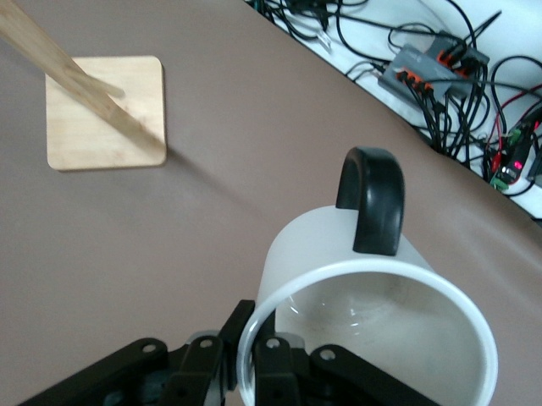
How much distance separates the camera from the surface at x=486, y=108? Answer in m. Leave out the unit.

0.526

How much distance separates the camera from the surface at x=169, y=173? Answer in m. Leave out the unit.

0.478

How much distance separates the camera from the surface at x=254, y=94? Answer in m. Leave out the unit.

0.500

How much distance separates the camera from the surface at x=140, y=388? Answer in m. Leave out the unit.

0.102

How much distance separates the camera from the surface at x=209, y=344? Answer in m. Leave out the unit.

0.118

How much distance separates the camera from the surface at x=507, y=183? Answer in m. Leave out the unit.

0.512

